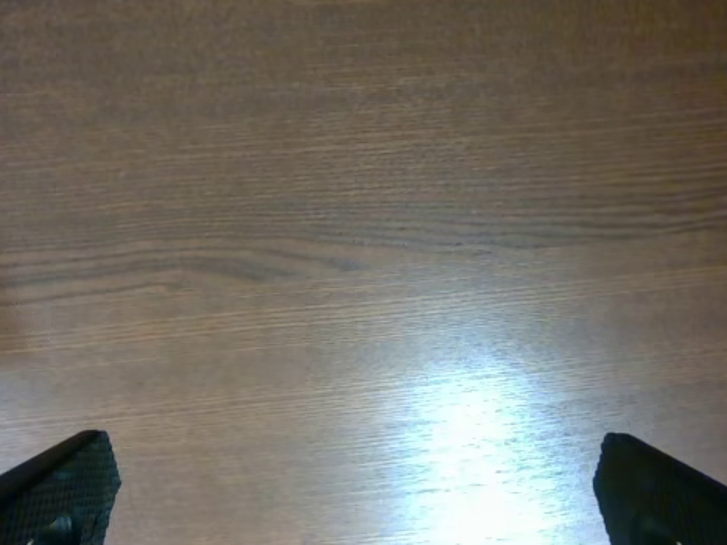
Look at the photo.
From this vantage point, how far off is point 165,147?
(A) 25.5 cm (B) 54.9 cm (C) 118.6 cm (D) 11.8 cm
A
Looking at this photo, what's the depth of point 148,167?
(A) 11.8 cm (B) 55.5 cm (C) 120.2 cm (D) 25.6 cm
D
Please identify which of point 553,492 and point 159,299 is nearest the camera.
(A) point 159,299 (B) point 553,492
A
What depth would a depth sensor at the camera report for point 642,246?
(A) 18.7 cm (B) 30.2 cm (C) 11.6 cm (D) 7.2 cm
B
Check whether the distance from the camera to point 92,50 exceeds 17 cm.
(A) No (B) Yes
B
How far is point 25,519 from me, looking through this camera?
(A) 10.3 cm (B) 15.4 cm (C) 6.9 cm
C
How far off is point 159,299 from point 553,492?
(A) 43.9 cm (B) 17.9 cm (C) 28.1 cm (D) 68.7 cm
C
